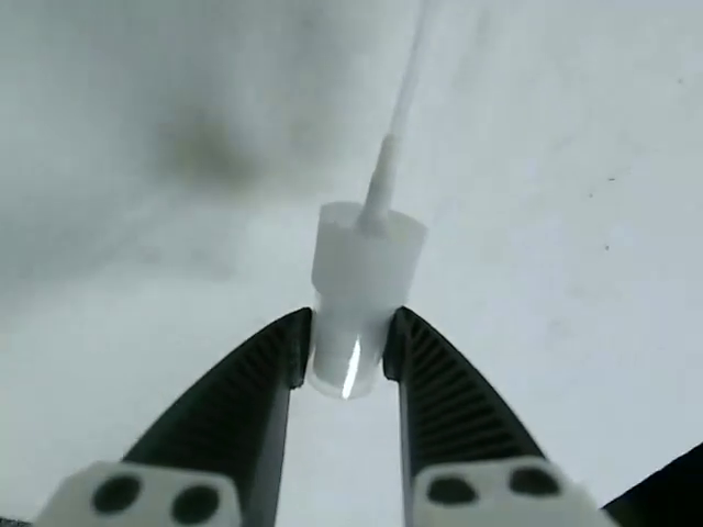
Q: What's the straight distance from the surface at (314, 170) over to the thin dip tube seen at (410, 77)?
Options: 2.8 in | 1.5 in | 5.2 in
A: 1.5 in
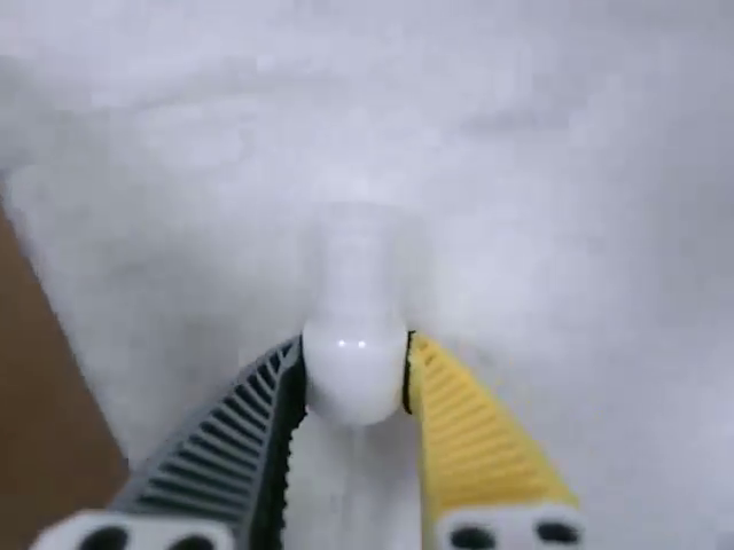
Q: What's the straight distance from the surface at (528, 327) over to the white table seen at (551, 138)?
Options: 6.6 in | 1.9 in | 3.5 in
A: 1.9 in
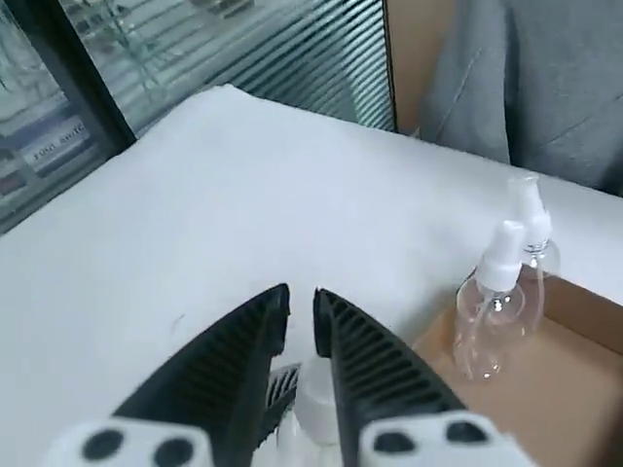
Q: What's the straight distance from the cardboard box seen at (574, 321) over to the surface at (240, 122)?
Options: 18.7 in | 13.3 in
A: 18.7 in
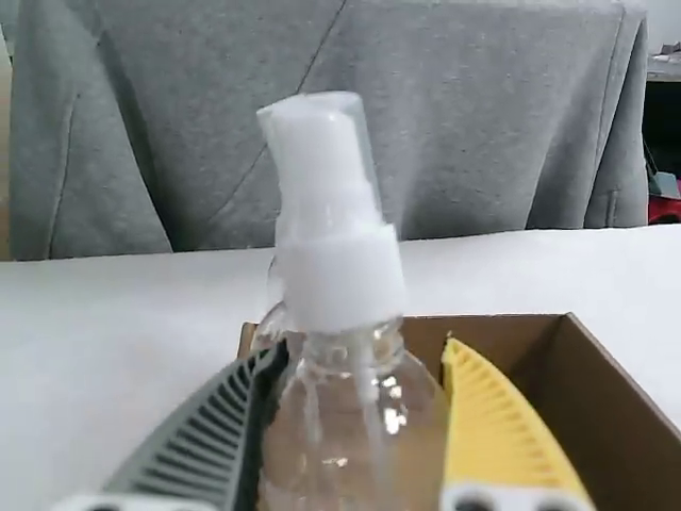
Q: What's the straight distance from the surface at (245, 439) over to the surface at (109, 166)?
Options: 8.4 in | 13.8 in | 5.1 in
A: 13.8 in
